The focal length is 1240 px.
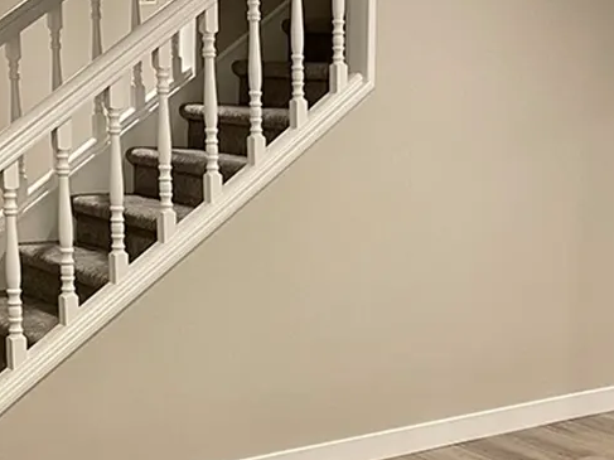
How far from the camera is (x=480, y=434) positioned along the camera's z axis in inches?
184

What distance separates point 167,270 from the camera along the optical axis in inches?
150

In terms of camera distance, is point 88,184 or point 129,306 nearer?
point 129,306

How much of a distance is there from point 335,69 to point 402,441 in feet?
4.45

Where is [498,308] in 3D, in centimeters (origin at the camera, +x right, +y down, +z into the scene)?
(73, 30, 465)

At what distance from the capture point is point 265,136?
452 centimetres

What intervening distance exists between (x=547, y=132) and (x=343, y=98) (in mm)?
955

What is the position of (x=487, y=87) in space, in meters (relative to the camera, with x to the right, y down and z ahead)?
(0.65, -0.51, 4.47)

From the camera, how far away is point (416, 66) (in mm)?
4274

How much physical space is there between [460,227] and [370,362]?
0.60 m

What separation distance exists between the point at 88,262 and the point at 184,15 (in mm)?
924

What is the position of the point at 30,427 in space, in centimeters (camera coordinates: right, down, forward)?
(-80, 58, 363)

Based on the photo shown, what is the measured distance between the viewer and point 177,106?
5.12 m

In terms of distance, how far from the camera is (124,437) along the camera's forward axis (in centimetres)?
380

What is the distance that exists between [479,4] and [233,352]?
1505 millimetres

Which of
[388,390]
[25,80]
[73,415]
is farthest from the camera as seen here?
[25,80]

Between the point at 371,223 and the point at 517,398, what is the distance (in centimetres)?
105

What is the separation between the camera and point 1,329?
410 cm

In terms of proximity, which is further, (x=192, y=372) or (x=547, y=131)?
(x=547, y=131)

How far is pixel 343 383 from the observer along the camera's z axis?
4277 millimetres

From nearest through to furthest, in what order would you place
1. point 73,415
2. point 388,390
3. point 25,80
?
point 73,415 < point 388,390 < point 25,80

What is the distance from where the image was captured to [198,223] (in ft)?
12.7
